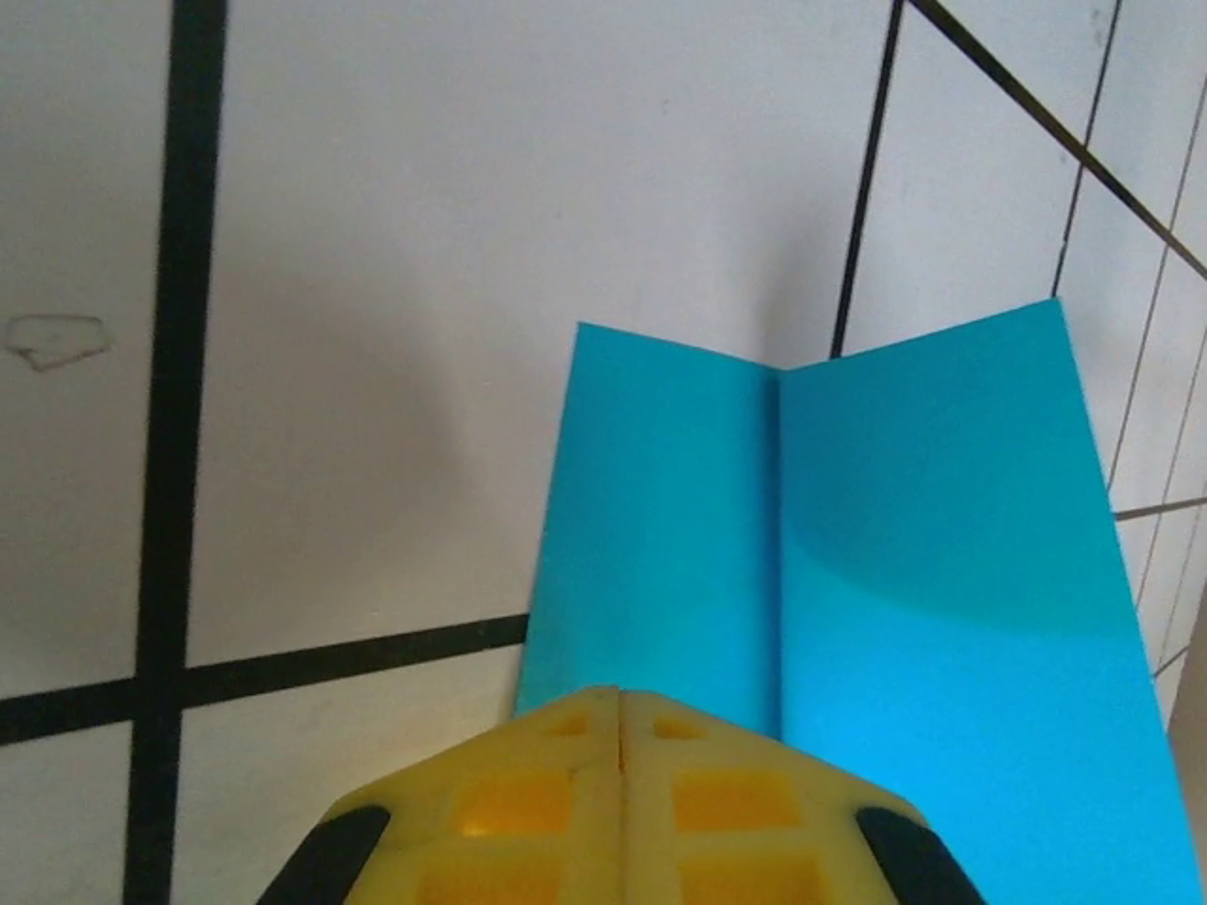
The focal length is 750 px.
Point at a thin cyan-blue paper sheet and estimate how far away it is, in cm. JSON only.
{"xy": [853, 555], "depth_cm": 11.1}
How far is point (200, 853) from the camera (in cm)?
7.0
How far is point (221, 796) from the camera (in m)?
0.071
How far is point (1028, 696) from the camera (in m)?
0.100
